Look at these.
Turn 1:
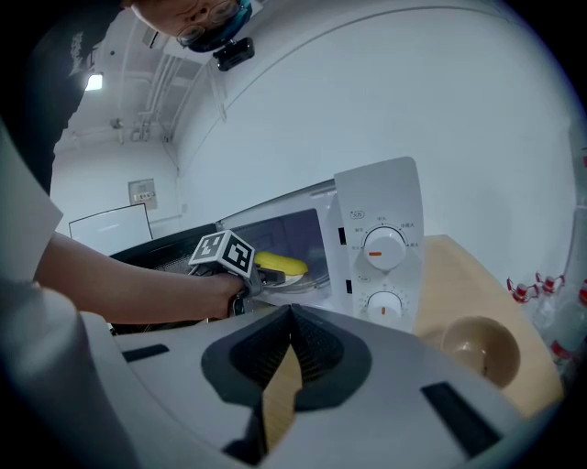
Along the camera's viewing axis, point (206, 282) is 166 mm out.
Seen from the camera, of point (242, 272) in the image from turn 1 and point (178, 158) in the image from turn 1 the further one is point (178, 158) in the image from turn 1.
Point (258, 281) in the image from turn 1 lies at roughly 228 mm from the camera.
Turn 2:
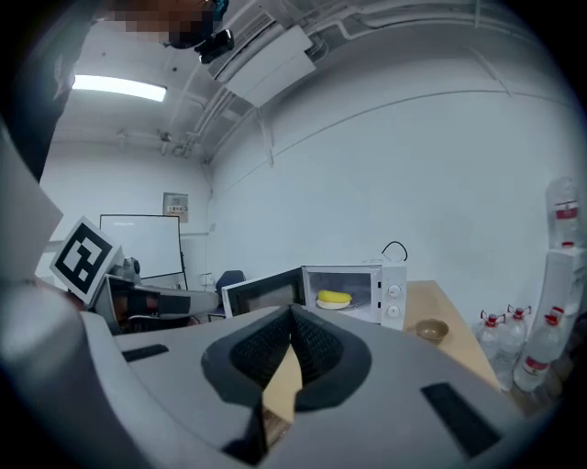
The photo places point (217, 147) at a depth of 2006 mm.
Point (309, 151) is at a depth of 1135 mm.
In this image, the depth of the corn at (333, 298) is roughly 555 mm.
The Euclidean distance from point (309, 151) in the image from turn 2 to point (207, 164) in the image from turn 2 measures 2256 mm.
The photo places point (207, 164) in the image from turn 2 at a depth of 2298 mm.
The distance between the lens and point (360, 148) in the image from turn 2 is 873 mm.
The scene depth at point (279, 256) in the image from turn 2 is 1379 mm.
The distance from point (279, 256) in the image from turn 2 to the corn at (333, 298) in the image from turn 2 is 882 mm.
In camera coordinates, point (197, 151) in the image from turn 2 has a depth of 1984 mm.
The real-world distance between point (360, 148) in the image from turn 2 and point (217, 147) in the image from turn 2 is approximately 2319 mm.
